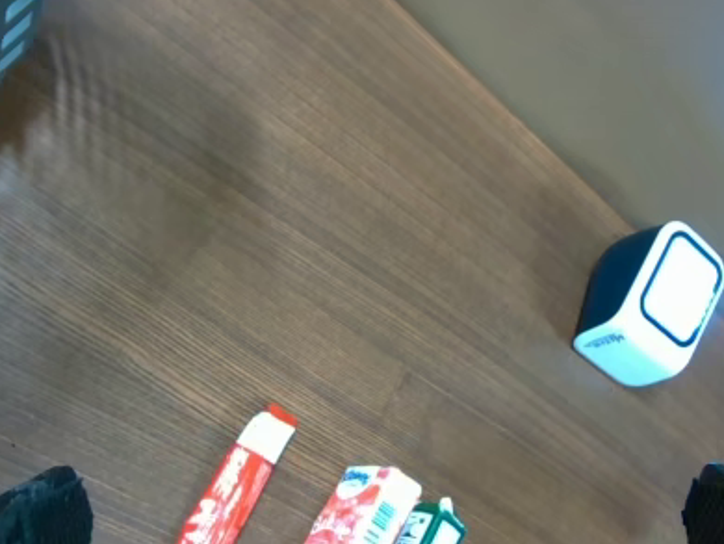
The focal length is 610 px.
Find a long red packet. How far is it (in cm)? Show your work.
Position in the image: (223, 509)
Endpoints: (196, 505), (240, 529)
Apparent size = √((240 − 196)² + (529 − 505)²) = 50 px
Physical size ≈ 2.8 cm
Distance from the camera = focal length × physical size ÷ apparent size = 610 × 2.8 ÷ 50 = 34.2 cm
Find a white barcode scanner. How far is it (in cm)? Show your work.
Position in the image: (656, 283)
Endpoints: (611, 376), (686, 225)
Apparent size = √((686 − 611)² + (376 − 225)²) = 169 px
Physical size ≈ 14.4 cm
Distance from the camera = focal length × physical size ÷ apparent size = 610 × 14.4 ÷ 169 = 52.0 cm
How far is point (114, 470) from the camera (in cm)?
31.6
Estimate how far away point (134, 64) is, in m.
0.381
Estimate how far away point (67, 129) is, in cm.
34.9
